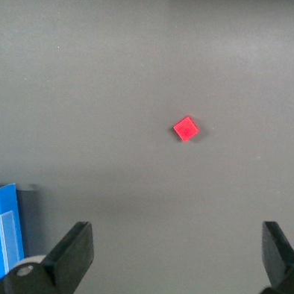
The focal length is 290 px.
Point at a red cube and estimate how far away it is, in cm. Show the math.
Position in the image: (186, 128)
Edge pixels: (178, 134), (194, 122)
Apparent span = √((194 - 178)² + (134 - 122)²) = 20 px
Physical span ≈ 4.0 cm
Depth = focal length · physical span / apparent span = 290 · 4.0 / 20 = 58.0 cm
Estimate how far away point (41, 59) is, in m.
0.570
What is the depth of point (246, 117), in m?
0.583
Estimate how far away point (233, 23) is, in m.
0.560
